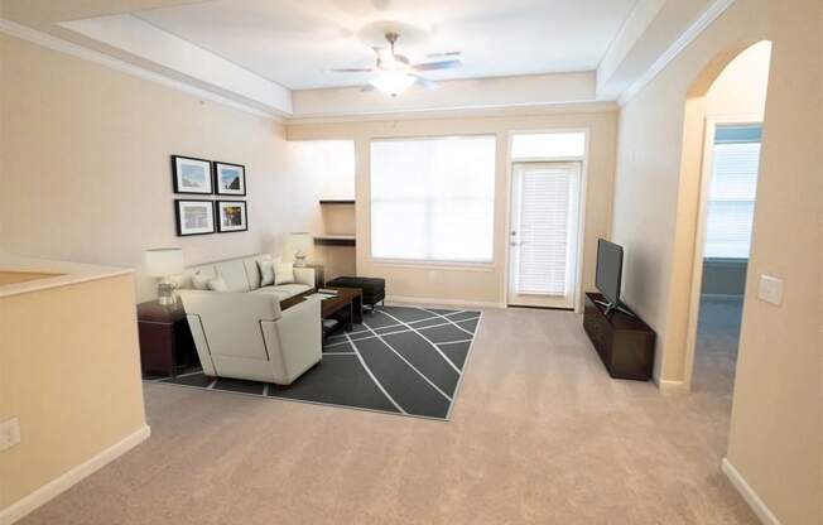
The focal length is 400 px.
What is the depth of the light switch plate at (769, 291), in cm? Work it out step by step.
Opposite edges: (770, 275), (771, 304)
Physical size ≈ 13.5 cm
Size in pixels = √((771 − 770)² + (304 − 275)²) = 29 px
Depth = focal length × physical size / size in pixels = 400 × 13.5 / 29 = 186.2 cm
